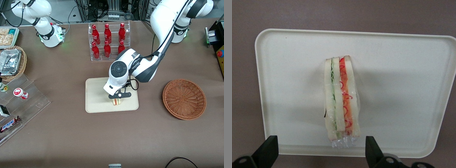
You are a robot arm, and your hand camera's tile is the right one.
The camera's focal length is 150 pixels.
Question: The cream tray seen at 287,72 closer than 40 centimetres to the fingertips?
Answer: yes

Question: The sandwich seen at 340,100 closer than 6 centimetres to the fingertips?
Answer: no

